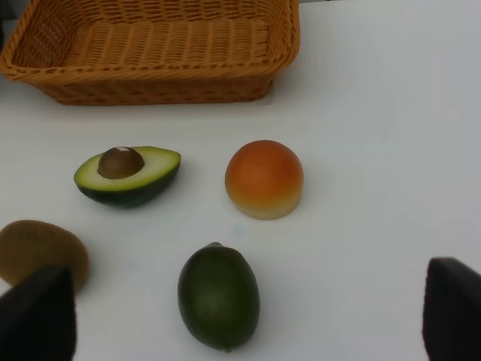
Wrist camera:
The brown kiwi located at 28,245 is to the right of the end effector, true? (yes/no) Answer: no
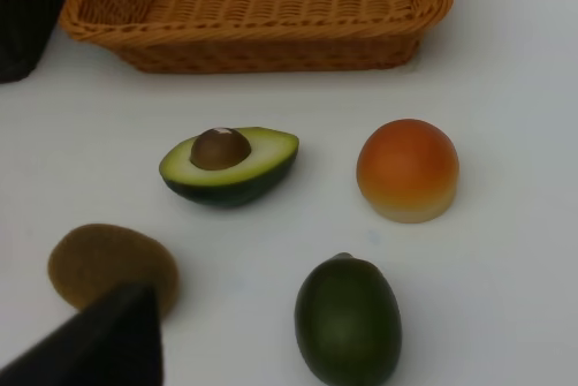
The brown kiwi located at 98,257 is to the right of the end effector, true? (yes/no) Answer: no
